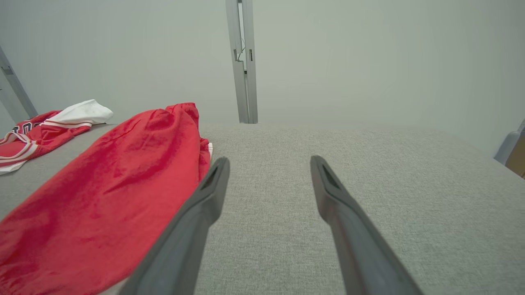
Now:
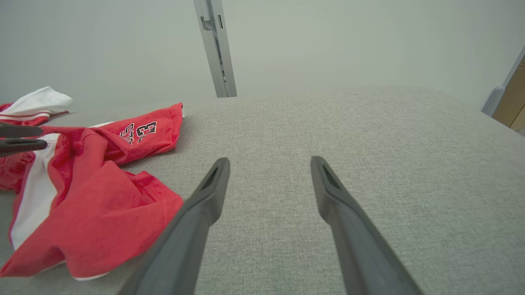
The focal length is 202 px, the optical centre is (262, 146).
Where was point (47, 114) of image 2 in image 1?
[90, 124]
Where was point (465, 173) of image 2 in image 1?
[475, 217]
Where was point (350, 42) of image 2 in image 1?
[368, 81]
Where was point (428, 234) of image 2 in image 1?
[438, 271]
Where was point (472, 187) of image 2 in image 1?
[480, 231]
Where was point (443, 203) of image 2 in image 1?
[453, 244]
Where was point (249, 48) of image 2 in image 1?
[274, 80]
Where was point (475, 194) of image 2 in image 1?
[483, 238]
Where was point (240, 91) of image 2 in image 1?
[261, 117]
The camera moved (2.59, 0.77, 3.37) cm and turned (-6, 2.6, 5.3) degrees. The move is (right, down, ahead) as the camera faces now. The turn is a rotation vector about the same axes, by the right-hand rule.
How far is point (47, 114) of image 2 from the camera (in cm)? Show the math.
Same point in image 1: (90, 124)
Lens distortion: too large to triangulate
Depth ≈ 42.8 cm
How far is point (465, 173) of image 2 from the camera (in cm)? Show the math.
Same point in image 1: (475, 217)
Lens distortion: too large to triangulate
Depth ≈ 21.0 cm
